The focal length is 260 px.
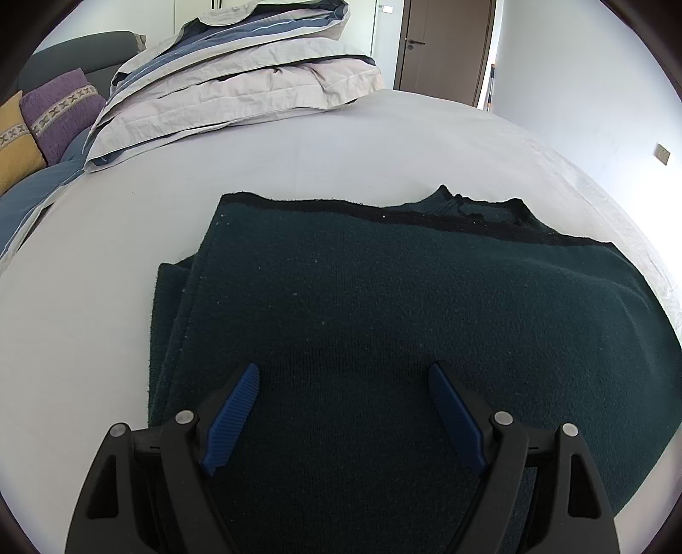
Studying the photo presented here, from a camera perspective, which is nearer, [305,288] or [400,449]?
[400,449]

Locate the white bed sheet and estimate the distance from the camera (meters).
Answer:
[298, 144], 0.322 meters

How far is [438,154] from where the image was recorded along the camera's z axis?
0.345m

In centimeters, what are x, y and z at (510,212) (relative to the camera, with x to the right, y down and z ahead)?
(17.6, -8.4, 21.7)

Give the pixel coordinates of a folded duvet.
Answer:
(230, 81)

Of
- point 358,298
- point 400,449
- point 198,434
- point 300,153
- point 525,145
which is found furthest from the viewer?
point 525,145

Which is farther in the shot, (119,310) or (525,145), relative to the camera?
(525,145)

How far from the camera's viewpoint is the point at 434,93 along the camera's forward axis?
1809 millimetres

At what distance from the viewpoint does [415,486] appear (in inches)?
3.30

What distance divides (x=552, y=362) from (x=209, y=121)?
2.018ft

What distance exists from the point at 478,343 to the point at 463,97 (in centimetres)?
282.2

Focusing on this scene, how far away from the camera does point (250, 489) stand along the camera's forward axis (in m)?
0.080

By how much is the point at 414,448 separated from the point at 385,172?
27.7 centimetres

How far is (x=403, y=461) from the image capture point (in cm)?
9.0

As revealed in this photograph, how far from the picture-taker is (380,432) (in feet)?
0.320

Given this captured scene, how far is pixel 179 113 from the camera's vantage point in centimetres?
36.9

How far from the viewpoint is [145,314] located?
0.446 feet

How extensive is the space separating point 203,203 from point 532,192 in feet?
1.511

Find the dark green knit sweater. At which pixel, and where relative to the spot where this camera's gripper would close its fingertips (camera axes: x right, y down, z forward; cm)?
(383, 307), offset (2.2, -2.8, -0.2)

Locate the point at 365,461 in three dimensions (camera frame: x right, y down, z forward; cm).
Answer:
(1.1, 7.0, 9.2)
